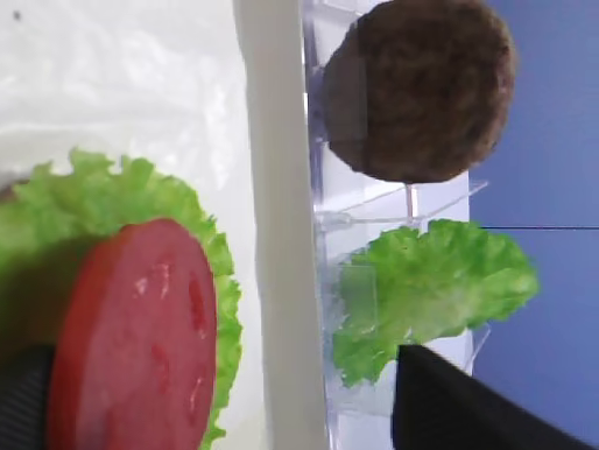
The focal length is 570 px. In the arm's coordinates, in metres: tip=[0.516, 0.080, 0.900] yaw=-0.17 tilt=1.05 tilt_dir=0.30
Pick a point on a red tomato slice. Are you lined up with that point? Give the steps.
Red tomato slice: at (133, 385)
Spot straight below the gripper: (154, 375)
Offset right in the picture ≈ -0.009 m
Offset up in the picture ≈ -0.001 m
Picture right, in the arm's axes = (cos(yaw), sin(yaw)) = (cos(-0.17), sin(-0.17)) = (0.986, -0.169)
Picture up, in the arm's axes = (-sin(yaw), cos(yaw)) = (0.169, 0.986)
Move = offset right × picture right + offset up × picture up = -0.009 × (0.986, -0.169) + (-0.001) × (0.169, 0.986) = (-0.009, 0.001) m
New position = tip + move = (0.516, 0.080) + (-0.009, 0.001) = (0.507, 0.081) m
Distance to move = √((-0.009)² + 0.001²) = 0.009 m
Lined up (within 0.02 m)? 0.009 < 0.02, so yes
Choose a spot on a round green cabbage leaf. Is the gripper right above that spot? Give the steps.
Round green cabbage leaf: at (5, 233)
Spot straight below the gripper: (154, 375)
Offset right in the picture ≈ -0.023 m
Offset up in the picture ≈ 0.033 m
Picture right, in the arm's axes = (cos(yaw), sin(yaw)) = (cos(-0.17), sin(-0.17)) = (0.986, -0.169)
Picture up, in the arm's axes = (-sin(yaw), cos(yaw)) = (0.169, 0.986)
Move = offset right × picture right + offset up × picture up = -0.023 × (0.986, -0.169) + 0.033 × (0.169, 0.986) = (-0.017, 0.036) m
New position = tip + move = (0.516, 0.080) + (-0.017, 0.036) = (0.499, 0.116) m
Distance to move = √((-0.017)² + 0.036²) = 0.040 m
Lined up (within 0.02 m)? 0.040 ≥ 0.02, so no
